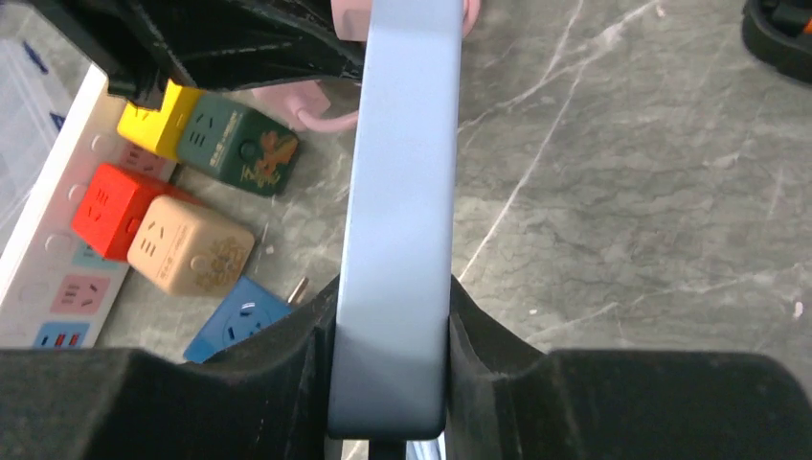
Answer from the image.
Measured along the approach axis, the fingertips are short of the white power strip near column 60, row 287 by 0.10 m.
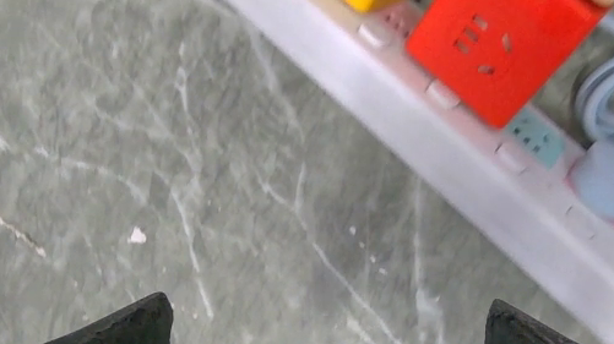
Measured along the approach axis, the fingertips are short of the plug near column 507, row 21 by 0.13 m.
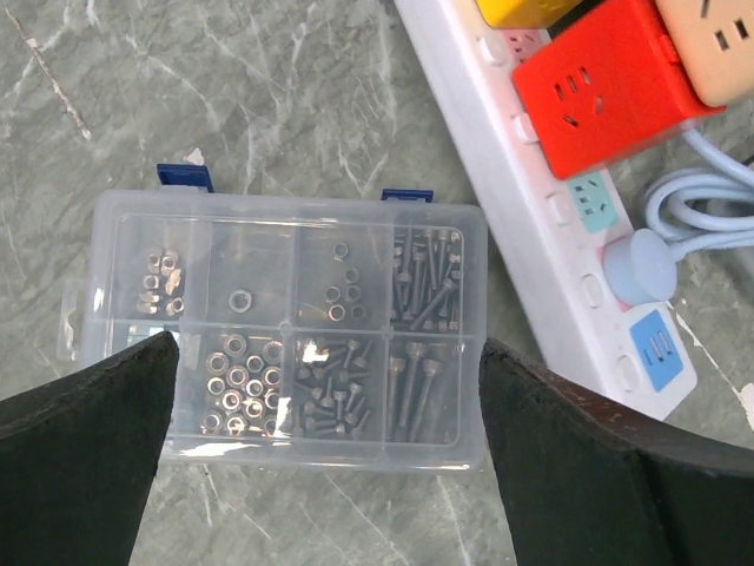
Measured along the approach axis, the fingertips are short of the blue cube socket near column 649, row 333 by 0.05 m.
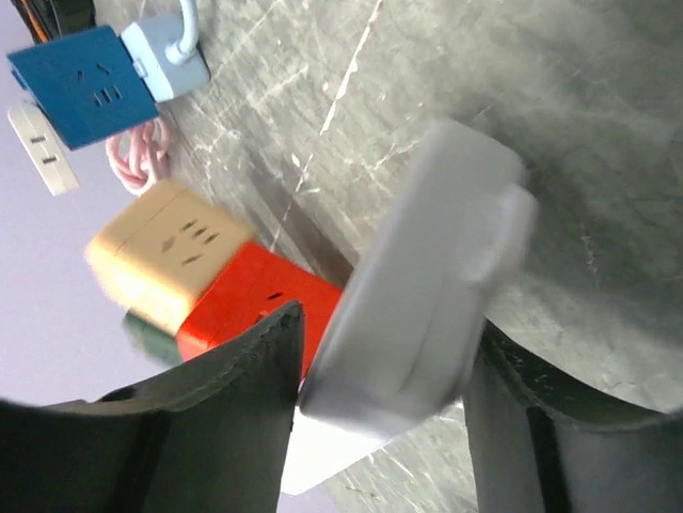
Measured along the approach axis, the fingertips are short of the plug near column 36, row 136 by 0.15 m.
